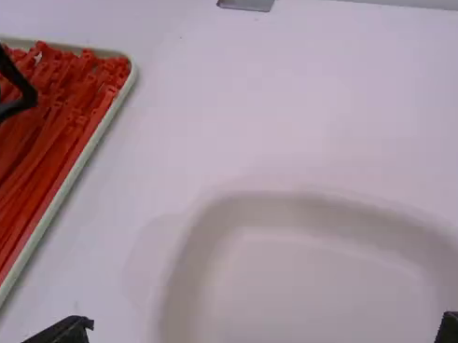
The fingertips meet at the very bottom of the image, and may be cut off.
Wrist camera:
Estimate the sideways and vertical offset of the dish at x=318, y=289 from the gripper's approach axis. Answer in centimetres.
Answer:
Go 3.6 centimetres right and 9.1 centimetres down.
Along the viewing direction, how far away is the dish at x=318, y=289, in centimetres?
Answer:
The depth is 25.0 centimetres.
